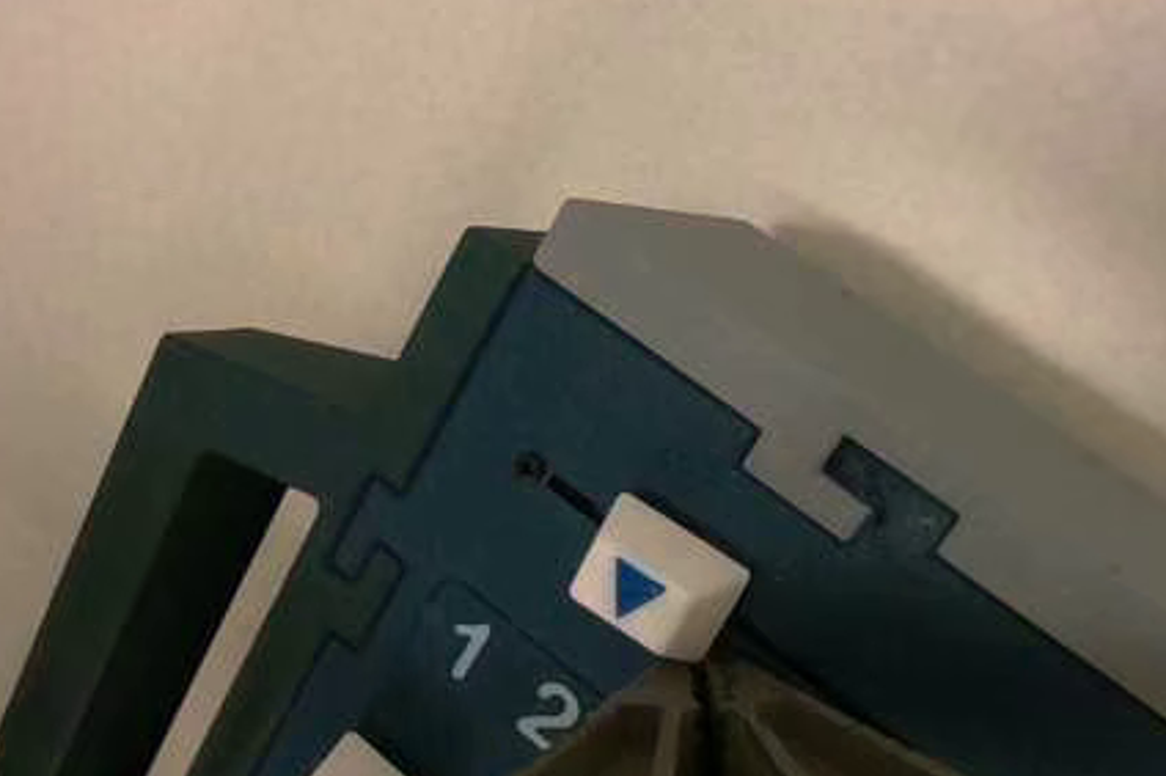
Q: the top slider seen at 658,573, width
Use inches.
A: The top slider seen at 658,573: about 0.7 in.
